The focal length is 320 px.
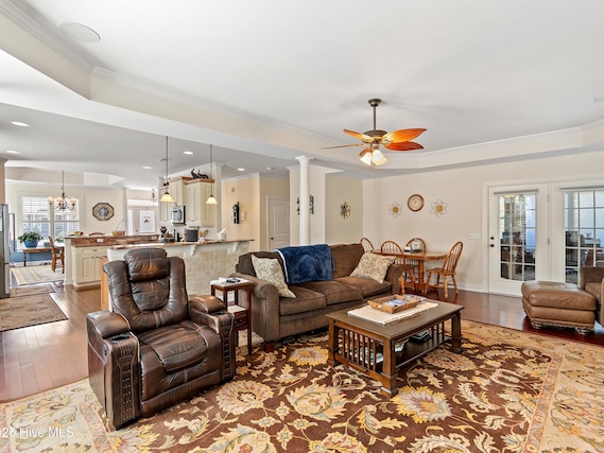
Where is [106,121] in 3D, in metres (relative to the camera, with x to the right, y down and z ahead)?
(-1.98, -1.07, 3.34)

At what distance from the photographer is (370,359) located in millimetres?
2657

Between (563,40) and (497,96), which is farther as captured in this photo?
(497,96)

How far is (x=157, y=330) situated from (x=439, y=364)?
2.48m

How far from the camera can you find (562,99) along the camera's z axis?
129 inches

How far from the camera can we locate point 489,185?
18.6ft

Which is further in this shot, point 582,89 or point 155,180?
point 155,180

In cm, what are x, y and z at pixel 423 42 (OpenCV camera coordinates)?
(89, -135, 231)

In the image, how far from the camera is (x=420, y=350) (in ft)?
9.15

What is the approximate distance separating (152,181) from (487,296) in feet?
29.1

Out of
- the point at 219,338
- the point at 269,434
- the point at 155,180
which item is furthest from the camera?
the point at 155,180

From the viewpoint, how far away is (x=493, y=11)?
1.95 meters

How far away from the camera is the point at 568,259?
492cm

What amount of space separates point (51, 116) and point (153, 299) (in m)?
2.77

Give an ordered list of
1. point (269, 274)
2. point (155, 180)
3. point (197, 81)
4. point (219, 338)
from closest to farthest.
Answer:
point (219, 338)
point (197, 81)
point (269, 274)
point (155, 180)

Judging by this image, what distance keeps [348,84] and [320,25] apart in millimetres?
913

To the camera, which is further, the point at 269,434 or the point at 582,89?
the point at 582,89

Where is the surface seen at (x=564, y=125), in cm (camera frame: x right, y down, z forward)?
(352, -135, 412)

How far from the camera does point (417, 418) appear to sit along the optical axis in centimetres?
211

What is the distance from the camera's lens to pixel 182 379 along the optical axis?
2.32 meters

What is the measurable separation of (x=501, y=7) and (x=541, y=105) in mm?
2117

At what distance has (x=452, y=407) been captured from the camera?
7.28 ft

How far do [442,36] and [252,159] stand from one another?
4465mm
